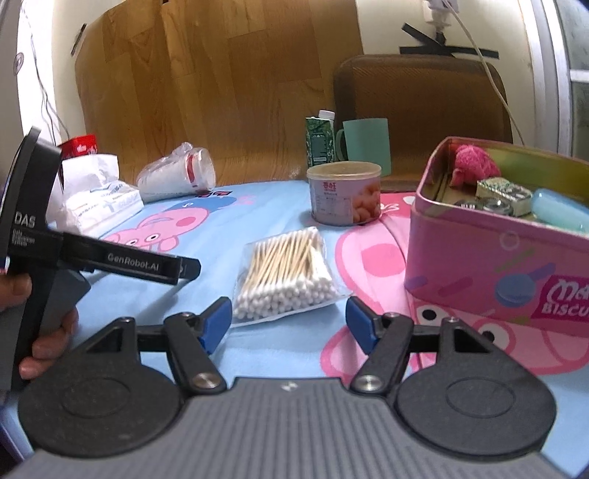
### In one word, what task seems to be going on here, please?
Grasping

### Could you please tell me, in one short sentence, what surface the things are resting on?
They are on a table covered with a light blue cloth with pink cartoon designs.

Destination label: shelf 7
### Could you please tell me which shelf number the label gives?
Shelf 7

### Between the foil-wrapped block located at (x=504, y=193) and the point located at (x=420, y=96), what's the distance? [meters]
0.271 meters

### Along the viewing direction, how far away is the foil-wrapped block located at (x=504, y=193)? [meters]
0.251 meters

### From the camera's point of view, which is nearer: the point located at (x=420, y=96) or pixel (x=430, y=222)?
pixel (x=430, y=222)

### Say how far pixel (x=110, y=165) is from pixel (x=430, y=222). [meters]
0.519 meters

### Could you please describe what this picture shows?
A black gripper reaches towards a shiny wrapped package on a blue and pink patterned cloth, with a pink bin of small items on the right, a mug and a short round container behind, and a hand holding a black device on the left.

